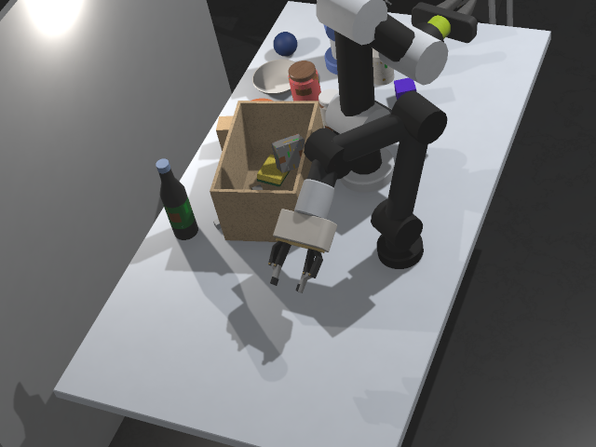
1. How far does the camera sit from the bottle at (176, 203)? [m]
around 2.53 m
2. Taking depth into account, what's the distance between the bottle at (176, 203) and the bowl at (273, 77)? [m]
around 0.59 m
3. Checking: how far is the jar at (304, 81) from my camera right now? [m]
around 2.75 m
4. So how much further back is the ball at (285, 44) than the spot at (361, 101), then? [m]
around 0.51 m
